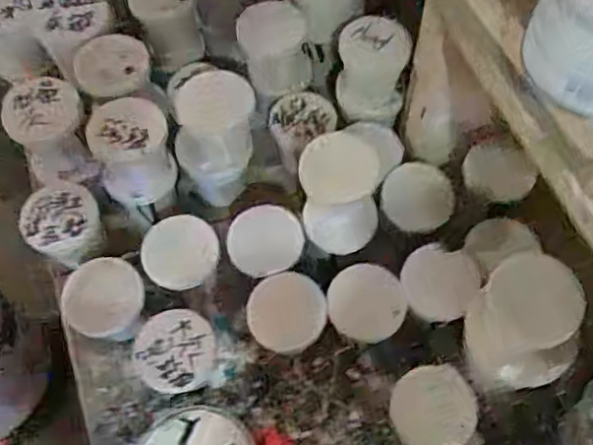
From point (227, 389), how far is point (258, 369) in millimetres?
34

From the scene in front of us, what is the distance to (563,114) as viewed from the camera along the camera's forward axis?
40.4cm

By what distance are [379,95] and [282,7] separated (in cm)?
13.7

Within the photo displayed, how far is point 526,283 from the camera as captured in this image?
0.541 meters

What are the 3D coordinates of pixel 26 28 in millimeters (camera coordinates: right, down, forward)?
(-263, -190, 623)

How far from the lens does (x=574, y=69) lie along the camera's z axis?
0.378m

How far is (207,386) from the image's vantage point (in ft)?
2.027

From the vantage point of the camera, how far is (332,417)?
0.604 meters

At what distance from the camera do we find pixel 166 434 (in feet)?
1.942

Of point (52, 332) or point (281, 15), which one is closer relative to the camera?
point (281, 15)

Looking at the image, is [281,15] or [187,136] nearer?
[187,136]

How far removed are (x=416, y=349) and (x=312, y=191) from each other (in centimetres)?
17.5

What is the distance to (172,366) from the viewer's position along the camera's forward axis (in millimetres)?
566

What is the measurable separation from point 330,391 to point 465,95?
31.7 centimetres

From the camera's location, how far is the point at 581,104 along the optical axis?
15.23 inches

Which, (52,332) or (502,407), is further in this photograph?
(52,332)

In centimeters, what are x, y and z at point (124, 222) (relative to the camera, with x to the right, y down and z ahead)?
(-17.9, -0.2, 66.9)

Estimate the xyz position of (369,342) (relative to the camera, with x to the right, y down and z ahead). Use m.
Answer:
(0.069, 0.112, 0.601)

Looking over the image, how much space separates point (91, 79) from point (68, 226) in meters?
0.139

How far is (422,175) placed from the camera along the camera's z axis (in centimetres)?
62.2

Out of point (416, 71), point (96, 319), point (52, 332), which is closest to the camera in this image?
point (96, 319)

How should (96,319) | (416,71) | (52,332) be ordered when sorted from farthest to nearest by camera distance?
(52,332) > (416,71) > (96,319)

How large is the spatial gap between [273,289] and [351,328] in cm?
8.2
